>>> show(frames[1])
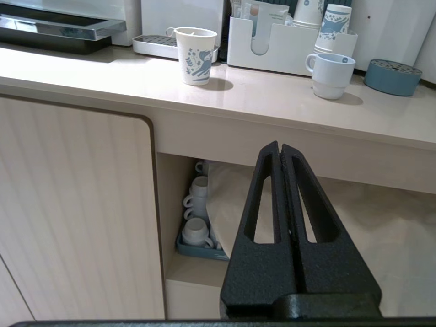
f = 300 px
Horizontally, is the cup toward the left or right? Right
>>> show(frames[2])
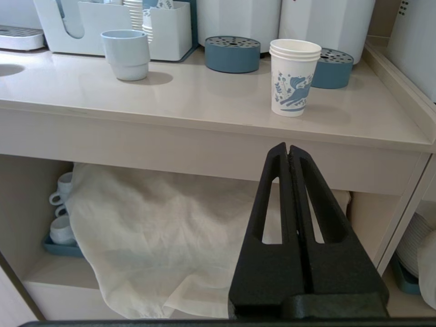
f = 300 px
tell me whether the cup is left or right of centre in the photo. Left
